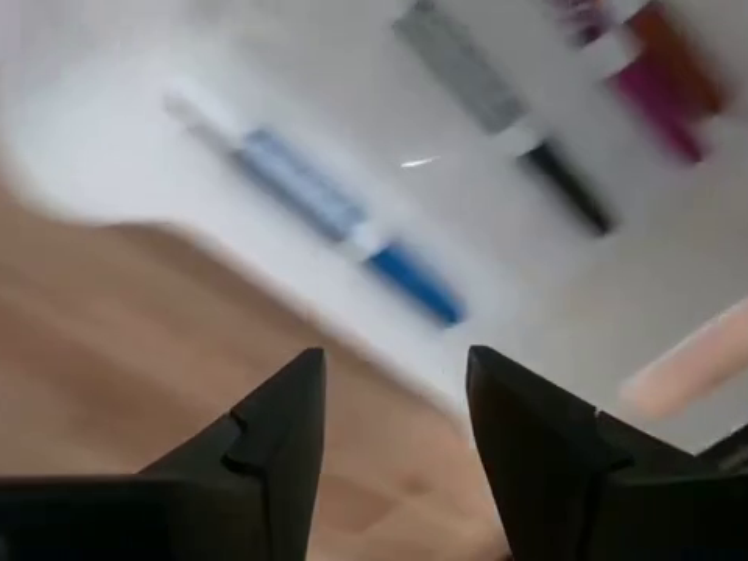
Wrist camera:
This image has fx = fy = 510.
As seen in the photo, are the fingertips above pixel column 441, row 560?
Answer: Yes
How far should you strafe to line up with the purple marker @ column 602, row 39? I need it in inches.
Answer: Right: 2.6 inches
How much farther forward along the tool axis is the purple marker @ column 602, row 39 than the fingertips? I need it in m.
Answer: 0.075 meters
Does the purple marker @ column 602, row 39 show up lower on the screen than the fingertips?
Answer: No
